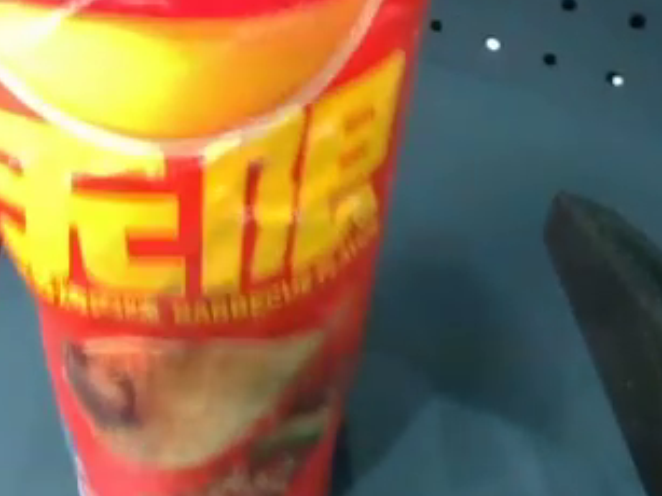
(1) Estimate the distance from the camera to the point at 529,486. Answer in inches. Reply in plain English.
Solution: Approximately 7.5 inches.
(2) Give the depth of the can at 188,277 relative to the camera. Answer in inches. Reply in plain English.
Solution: It's roughly 3.5 inches from the lens.
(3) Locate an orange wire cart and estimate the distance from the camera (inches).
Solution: I can't spot any orange wire cart.
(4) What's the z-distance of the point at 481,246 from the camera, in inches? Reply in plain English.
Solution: I'd estimate 9.8 inches.
